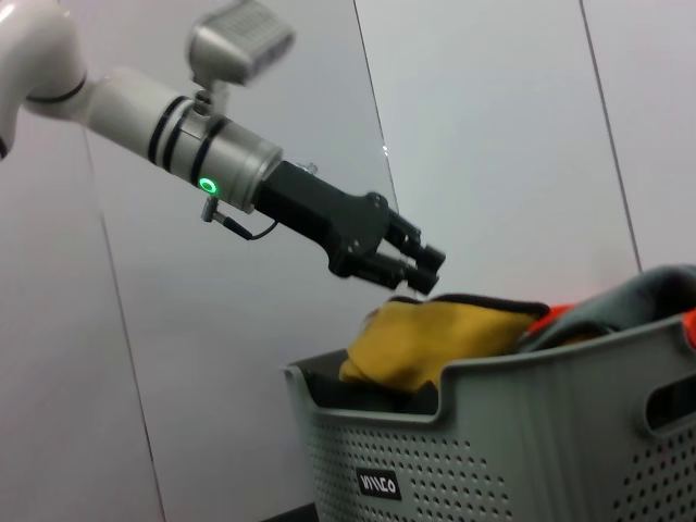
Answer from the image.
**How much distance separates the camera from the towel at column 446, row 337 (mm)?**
roughly 491 millimetres

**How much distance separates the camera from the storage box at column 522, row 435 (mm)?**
roughly 379 millimetres

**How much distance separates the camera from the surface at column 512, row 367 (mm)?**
roughly 372 millimetres

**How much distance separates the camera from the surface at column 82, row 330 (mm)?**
roughly 754 millimetres

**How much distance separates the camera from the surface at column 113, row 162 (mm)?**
roughly 788 millimetres

